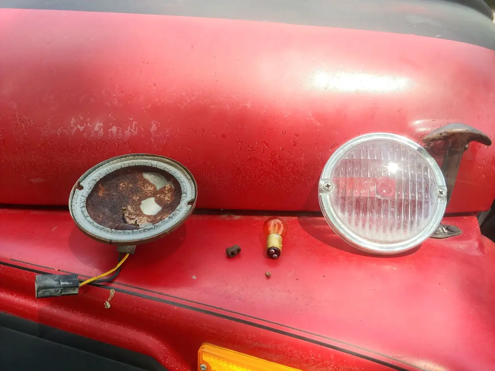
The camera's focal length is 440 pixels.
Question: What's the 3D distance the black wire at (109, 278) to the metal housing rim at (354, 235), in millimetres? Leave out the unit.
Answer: 257

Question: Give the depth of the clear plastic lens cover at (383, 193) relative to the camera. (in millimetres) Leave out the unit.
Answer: 463

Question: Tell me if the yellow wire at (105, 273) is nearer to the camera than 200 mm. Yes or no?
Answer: No.

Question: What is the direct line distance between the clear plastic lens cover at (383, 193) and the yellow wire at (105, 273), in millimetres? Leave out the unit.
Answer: 298

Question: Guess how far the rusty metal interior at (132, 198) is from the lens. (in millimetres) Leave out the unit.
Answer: 484

